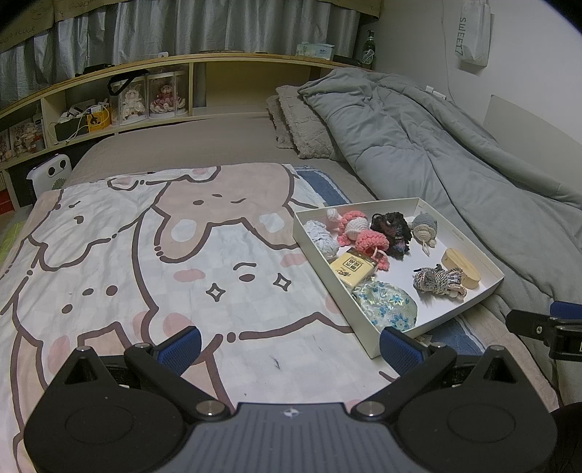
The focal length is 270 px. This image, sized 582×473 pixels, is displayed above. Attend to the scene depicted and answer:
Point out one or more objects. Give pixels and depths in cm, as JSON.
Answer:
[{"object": "grey duvet", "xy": [436, 138], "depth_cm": 66.1}, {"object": "yellow packet", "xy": [353, 269], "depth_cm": 39.6}, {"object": "pink crochet toy", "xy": [358, 231], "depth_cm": 45.6}, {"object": "floral pouch", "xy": [385, 303], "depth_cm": 34.7}, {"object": "pillow", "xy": [301, 123], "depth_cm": 84.1}, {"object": "grey crochet mouse", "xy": [423, 226], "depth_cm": 48.4}]

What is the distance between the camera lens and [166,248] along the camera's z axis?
0.423m

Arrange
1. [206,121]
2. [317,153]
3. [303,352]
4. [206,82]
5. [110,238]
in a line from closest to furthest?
[303,352]
[110,238]
[317,153]
[206,121]
[206,82]

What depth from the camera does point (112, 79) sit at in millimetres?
757

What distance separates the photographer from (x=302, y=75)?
1206 mm

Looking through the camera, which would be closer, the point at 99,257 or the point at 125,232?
the point at 99,257

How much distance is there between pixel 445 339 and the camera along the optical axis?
13.59 inches

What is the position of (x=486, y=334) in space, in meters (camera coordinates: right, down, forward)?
(0.333, 0.117, 0.361)

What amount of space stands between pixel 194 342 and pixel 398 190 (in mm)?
615

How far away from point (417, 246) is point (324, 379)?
1.115ft

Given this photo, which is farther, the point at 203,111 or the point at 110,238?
the point at 203,111

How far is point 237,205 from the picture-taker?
1.778 ft

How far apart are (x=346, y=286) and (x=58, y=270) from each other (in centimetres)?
48.3

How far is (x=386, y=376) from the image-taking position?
0.967 feet

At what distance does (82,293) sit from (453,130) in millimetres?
1043

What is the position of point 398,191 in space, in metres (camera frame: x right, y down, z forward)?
(0.263, -0.180, 0.605)

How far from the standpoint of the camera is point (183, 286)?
1.216 ft

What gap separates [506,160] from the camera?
567 millimetres
